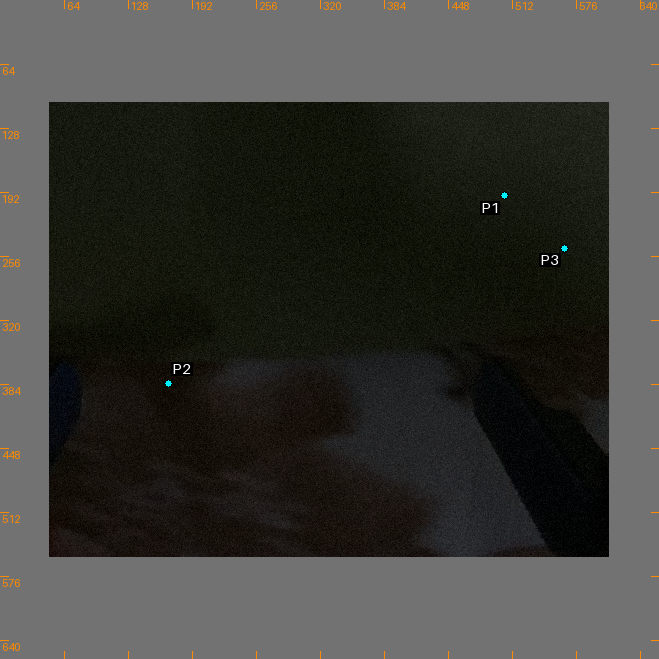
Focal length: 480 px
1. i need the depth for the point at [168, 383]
The depth at the point at [168, 383] is 20 cm.
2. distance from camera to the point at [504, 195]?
The depth of the point at [504, 195] is 23 cm.
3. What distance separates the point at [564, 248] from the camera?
The point at [564, 248] appears at a camera distance of 22 cm.
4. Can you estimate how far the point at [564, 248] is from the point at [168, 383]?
The point at [168, 383] and the point at [564, 248] sit about 20 cm from each other.
